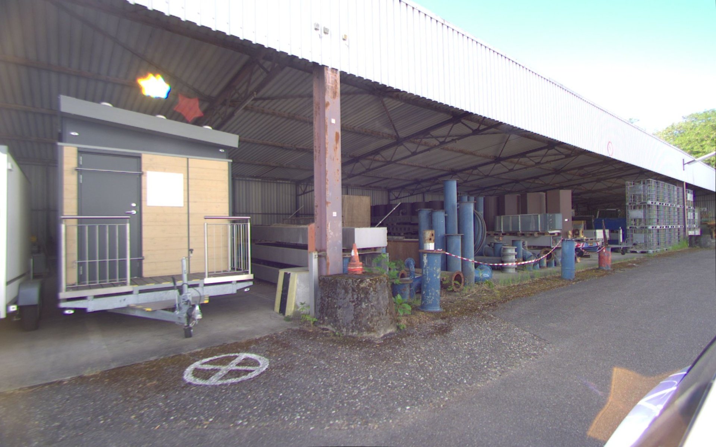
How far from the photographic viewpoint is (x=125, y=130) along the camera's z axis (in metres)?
5.91

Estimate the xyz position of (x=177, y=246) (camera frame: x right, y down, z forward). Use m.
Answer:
(-3.00, 0.45, 6.32)

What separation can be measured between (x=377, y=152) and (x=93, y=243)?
1226 centimetres

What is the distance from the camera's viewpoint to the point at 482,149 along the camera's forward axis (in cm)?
1853

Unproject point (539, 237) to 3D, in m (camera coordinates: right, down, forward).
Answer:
(6.82, 0.63, 13.53)

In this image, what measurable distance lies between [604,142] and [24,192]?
54.2ft

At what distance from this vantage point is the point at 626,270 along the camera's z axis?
11401 mm

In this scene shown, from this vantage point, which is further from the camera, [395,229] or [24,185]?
[395,229]

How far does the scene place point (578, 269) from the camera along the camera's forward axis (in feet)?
37.1

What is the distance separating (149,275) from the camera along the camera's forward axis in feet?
19.8

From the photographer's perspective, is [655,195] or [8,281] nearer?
[8,281]

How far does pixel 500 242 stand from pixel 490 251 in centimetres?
49

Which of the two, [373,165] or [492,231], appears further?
[373,165]

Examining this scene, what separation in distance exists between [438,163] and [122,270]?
17.7 meters

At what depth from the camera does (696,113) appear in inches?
2018

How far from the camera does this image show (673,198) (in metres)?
20.0

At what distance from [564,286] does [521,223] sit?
650 cm

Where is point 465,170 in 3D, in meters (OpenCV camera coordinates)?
(6.89, -2.88, 22.77)

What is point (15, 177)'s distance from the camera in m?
5.06

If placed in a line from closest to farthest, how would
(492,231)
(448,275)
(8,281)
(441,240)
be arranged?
(8,281) → (448,275) → (441,240) → (492,231)

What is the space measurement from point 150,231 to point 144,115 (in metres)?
1.77

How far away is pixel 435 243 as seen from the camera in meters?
8.83

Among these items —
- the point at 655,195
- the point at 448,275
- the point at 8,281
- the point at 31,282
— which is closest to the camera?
the point at 8,281
